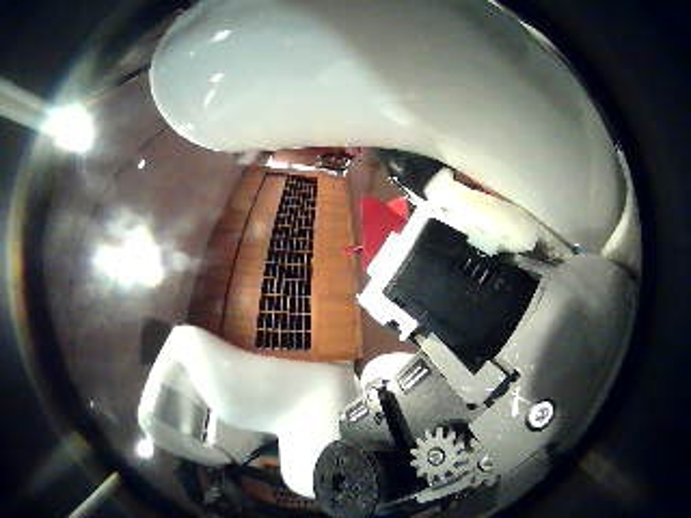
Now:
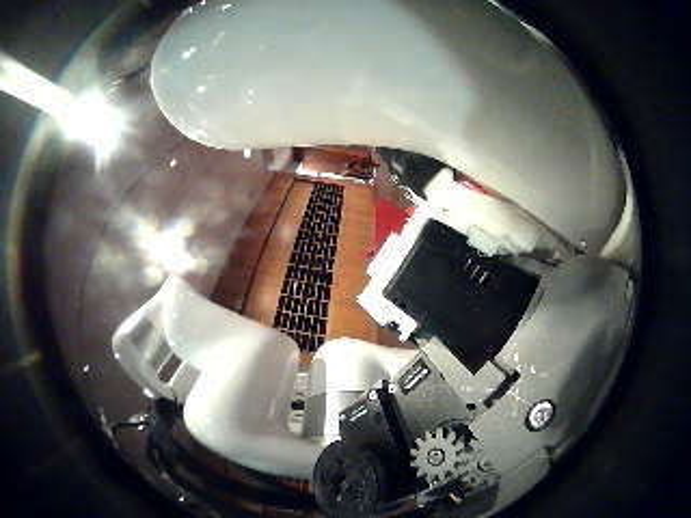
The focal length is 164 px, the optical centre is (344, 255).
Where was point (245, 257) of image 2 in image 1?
[221, 258]
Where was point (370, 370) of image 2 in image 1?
hidden
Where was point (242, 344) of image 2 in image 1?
[324, 392]
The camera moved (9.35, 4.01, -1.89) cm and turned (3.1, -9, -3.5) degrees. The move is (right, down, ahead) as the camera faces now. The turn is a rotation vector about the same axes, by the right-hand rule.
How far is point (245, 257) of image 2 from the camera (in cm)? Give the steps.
Same point in image 1: (221, 258)
Lens distortion: too large to triangulate
Depth: about 312.9 cm
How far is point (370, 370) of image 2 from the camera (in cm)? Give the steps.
Same point in image 1: hidden, so can't triangulate
Depth: about 15.7 cm
